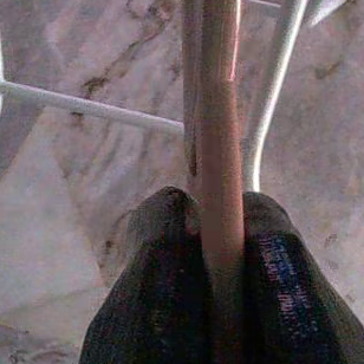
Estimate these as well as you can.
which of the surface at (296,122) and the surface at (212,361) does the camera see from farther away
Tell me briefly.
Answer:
I think the surface at (296,122).
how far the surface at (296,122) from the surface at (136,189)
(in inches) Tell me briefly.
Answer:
Best guess: 11.1 inches.
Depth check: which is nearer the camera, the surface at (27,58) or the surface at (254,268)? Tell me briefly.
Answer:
The surface at (254,268) is in front.
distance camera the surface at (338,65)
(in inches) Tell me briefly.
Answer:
Somewhere near 32.7 inches.
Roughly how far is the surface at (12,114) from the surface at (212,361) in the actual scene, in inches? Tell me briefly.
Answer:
approx 30.1 inches
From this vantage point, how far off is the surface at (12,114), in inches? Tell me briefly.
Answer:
About 30.1 inches from the camera.
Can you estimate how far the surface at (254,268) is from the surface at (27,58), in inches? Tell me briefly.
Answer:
Just about 32.1 inches.
